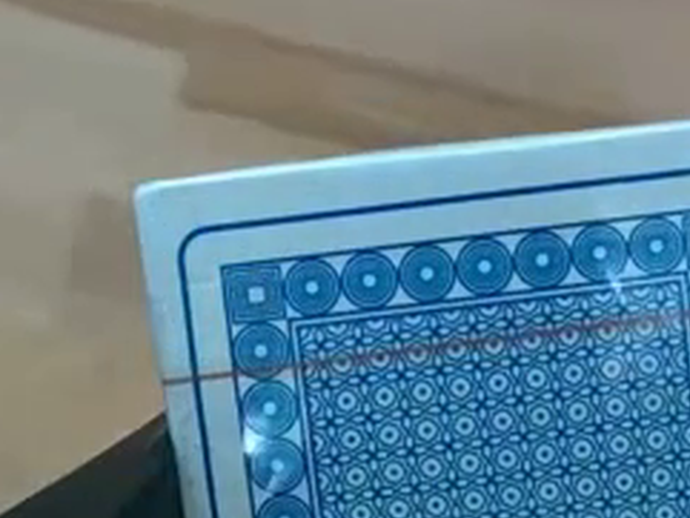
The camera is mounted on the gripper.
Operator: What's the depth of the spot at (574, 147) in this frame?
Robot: 8.6 centimeters
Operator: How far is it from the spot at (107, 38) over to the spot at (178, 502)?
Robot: 20.1 centimeters
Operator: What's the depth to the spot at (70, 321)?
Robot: 27.8 centimeters
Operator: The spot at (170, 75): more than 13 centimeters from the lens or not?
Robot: Yes
